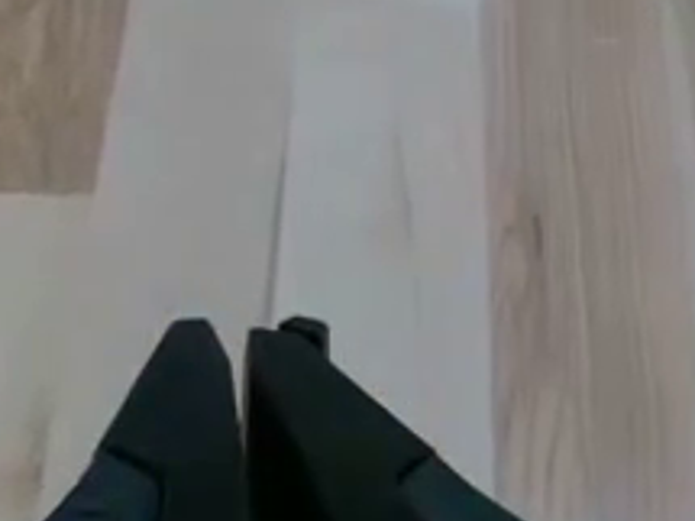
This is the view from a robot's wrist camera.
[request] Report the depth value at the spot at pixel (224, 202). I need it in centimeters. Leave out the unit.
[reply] 23.7
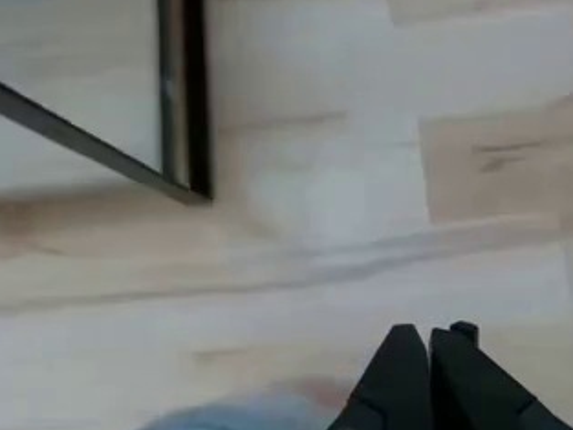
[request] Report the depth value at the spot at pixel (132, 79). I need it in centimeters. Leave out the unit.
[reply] 23.0
